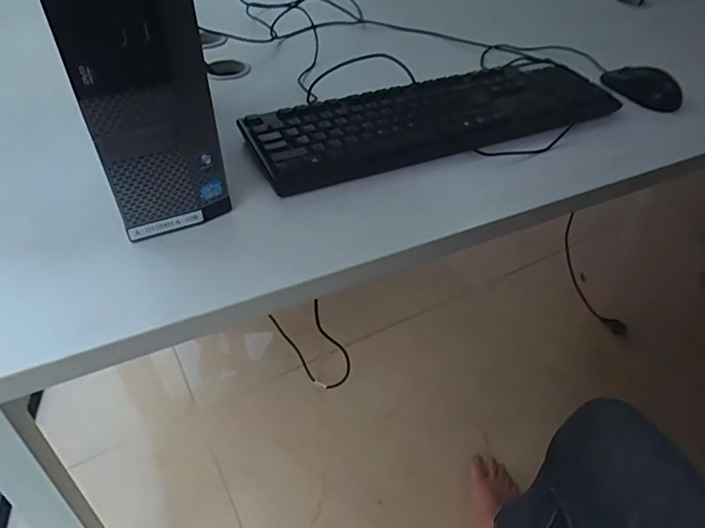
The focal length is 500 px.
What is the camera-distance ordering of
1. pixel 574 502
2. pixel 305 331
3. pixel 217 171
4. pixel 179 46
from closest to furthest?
pixel 179 46 < pixel 217 171 < pixel 574 502 < pixel 305 331

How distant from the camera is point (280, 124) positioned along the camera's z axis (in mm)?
544

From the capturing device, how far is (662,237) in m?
1.256

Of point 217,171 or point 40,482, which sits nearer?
point 217,171

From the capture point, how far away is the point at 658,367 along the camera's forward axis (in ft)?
4.052

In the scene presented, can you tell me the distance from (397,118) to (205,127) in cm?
23.2

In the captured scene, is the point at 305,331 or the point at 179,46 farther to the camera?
the point at 305,331

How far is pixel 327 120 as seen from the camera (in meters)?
0.552

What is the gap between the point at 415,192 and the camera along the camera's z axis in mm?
489

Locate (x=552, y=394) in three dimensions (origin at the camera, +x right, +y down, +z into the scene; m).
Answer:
(0.492, 0.321, 1.236)

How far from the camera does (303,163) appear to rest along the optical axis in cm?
49.2

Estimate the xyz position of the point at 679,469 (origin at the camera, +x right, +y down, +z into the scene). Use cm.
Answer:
(32.9, 20.7, 50.5)

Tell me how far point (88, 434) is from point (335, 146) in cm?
93.8

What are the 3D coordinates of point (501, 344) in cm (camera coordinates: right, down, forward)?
(37.4, 20.2, 126.2)

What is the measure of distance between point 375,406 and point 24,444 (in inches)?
29.59

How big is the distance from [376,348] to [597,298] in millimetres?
700

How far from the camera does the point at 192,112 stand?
390mm

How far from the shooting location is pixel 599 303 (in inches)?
58.08

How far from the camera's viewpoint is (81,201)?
0.450 metres

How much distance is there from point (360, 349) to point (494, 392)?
1.125 feet

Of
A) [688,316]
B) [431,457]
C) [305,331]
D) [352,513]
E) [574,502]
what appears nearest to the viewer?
[574,502]

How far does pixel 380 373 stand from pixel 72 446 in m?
0.689

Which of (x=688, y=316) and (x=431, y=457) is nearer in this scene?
(x=431, y=457)
